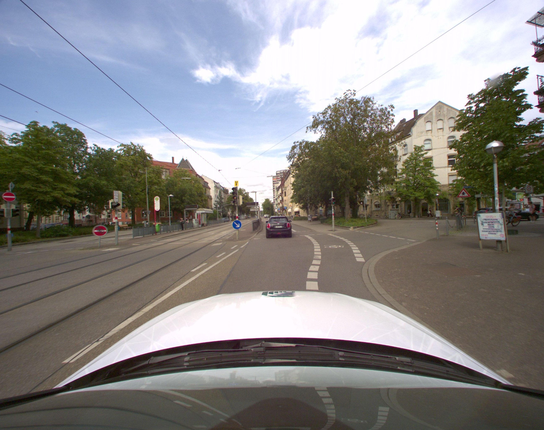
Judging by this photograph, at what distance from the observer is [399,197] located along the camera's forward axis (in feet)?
136

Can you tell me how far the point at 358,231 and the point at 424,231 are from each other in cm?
413

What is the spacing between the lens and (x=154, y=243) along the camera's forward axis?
1325 cm

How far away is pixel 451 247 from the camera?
762 cm

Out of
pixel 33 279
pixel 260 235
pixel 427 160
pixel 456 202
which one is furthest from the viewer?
pixel 456 202

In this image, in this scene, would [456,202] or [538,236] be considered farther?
[456,202]

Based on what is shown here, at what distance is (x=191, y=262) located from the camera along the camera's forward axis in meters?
6.90

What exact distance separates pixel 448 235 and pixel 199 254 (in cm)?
1222

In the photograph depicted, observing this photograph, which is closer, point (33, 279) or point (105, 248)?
point (33, 279)

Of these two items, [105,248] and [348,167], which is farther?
[348,167]

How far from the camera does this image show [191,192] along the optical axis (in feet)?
151

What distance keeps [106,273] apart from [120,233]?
23.2m

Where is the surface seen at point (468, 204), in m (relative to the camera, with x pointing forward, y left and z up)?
(35.73, -33.76, 1.62)

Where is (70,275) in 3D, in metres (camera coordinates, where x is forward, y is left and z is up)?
(6.00, 6.04, -1.80)

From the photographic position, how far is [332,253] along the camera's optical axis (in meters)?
7.71

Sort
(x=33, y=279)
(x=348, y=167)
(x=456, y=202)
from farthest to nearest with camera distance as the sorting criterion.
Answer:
(x=456, y=202) → (x=348, y=167) → (x=33, y=279)

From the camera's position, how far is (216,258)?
727cm

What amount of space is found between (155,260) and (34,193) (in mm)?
24596

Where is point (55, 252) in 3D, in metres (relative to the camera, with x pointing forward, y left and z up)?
(11.36, 12.28, -2.11)

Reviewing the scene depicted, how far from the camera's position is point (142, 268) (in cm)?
645

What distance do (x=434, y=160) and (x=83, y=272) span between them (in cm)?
4805

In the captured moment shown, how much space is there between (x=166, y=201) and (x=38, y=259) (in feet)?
117

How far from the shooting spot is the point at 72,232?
21198mm
